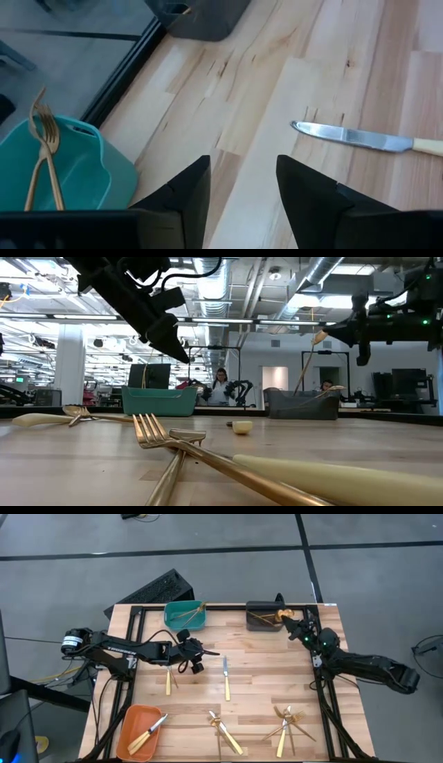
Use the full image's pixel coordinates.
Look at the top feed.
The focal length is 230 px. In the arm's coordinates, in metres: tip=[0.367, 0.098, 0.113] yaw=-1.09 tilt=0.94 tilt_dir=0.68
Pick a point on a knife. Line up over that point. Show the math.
Knife: pixel (360, 139)
Where the gripper would land: (269, 214)
Gap right in the image ≈ 0.095 m
Gap up in the image ≈ 0.062 m
Image right, in the arm's axes = (cos(yaw), sin(yaw)) = (cos(-1.09), sin(-1.09)) = (0.462, -0.887)
Image up, in the arm's axes = (-sin(yaw), cos(yaw)) = (0.887, 0.462)
Move = gap right × image right + gap up × image up = 0.095 × (0.462, -0.887) + 0.062 × (0.887, 0.462) = (0.099, -0.056) m
Target = tip + move = (0.367, 0.098) + (0.099, -0.056) = (0.466, 0.042) m
Distance to move = √(0.099² + (-0.056)²) = 0.114 m
Lined up before moving (within 0.02 m)? 0.114 ≥ 0.02, so no
